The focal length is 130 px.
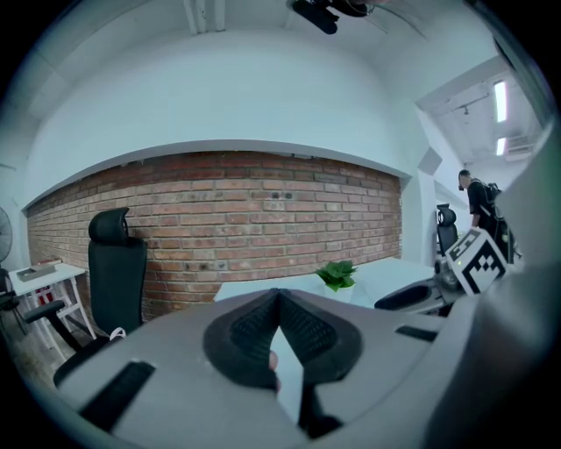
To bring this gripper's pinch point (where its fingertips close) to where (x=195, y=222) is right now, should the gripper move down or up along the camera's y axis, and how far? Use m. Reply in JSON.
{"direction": "up", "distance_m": 0.063}

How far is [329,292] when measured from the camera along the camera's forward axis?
15.68 inches

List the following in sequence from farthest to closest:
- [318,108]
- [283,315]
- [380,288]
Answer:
[318,108]
[380,288]
[283,315]

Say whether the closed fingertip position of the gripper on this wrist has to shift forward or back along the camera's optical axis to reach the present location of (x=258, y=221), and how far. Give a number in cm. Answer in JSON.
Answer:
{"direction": "forward", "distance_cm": 54.7}

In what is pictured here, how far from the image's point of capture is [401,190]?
92.9 cm

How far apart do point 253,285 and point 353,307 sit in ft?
1.982

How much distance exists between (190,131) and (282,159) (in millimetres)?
474

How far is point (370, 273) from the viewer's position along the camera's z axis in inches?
25.72

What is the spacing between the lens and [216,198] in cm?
60.7

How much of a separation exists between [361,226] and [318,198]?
1.222 ft

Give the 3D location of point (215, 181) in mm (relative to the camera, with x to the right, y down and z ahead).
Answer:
(-327, -212, 604)

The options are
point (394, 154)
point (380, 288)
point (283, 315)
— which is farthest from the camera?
point (394, 154)

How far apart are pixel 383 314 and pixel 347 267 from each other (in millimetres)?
411

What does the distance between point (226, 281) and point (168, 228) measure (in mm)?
402

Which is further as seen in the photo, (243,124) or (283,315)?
(243,124)

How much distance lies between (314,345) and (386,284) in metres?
0.679

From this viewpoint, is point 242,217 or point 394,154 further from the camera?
point 394,154

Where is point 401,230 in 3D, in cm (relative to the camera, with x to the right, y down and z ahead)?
(106.2, 5.2, 93.2)

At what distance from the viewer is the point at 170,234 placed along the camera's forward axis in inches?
21.71

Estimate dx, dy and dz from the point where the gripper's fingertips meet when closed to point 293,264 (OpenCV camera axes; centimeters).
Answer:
(6.0, 16.5, 58.9)

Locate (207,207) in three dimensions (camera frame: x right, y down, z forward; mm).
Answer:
(-360, -83, 597)

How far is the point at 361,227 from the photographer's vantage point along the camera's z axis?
31.90 inches

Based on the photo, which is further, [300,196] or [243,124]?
[300,196]

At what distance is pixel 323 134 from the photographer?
0.584 metres

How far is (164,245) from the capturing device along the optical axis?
0.542 m

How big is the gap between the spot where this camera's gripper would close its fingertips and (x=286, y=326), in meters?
0.035

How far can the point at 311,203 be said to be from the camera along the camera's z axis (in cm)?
72.7
